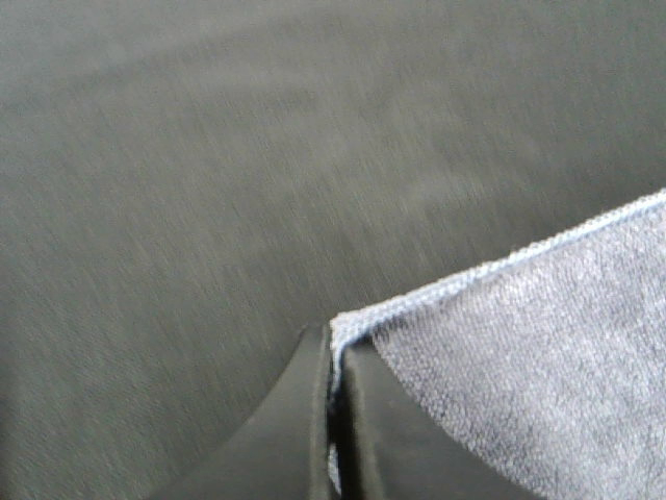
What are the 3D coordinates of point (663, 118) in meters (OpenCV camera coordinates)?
(0.204, -0.067, 0.318)

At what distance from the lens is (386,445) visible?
7.1cm

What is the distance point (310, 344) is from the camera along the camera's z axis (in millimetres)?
106

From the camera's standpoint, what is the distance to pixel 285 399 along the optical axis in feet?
0.277

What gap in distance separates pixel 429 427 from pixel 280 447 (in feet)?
0.073

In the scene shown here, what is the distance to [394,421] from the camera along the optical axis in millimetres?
78

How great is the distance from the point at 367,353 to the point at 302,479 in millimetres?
40

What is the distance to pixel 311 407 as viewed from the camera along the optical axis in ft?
0.268

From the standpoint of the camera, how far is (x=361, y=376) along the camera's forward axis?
0.092 meters

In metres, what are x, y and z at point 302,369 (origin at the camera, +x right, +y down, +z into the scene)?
(-0.005, 0.026, 0.094)

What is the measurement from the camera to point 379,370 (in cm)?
9.4

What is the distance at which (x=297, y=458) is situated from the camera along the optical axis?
2.66 inches

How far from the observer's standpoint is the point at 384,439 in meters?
0.073

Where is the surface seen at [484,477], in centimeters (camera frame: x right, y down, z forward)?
(1.9, 3.0, 6.3)
